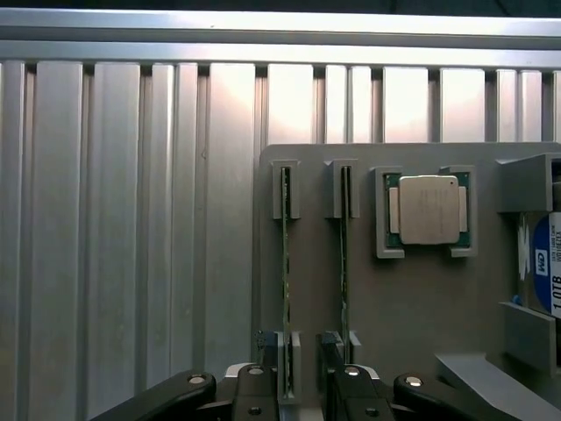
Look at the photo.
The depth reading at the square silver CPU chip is 0.214 m.
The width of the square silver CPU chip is 0.038 m.
